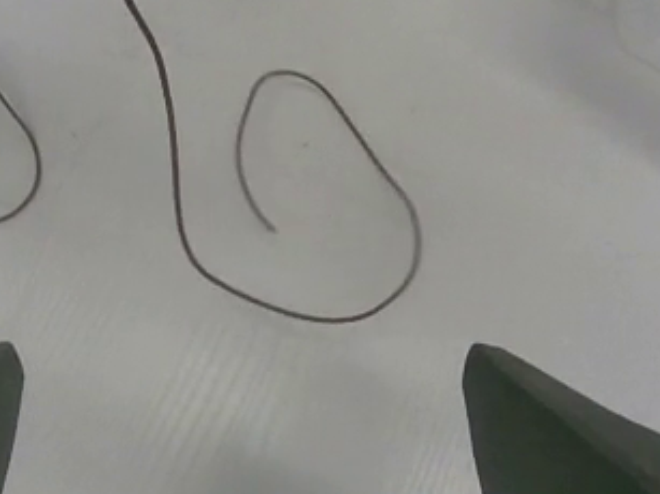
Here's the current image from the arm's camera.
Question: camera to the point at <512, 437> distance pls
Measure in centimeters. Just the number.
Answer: 12.9

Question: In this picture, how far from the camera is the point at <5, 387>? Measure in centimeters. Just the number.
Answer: 14.1

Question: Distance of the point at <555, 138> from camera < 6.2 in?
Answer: Nope.

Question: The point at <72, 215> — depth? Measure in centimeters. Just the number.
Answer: 34.4

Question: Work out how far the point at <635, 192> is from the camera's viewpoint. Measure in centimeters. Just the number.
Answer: 35.4

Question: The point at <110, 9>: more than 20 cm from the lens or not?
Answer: Yep.

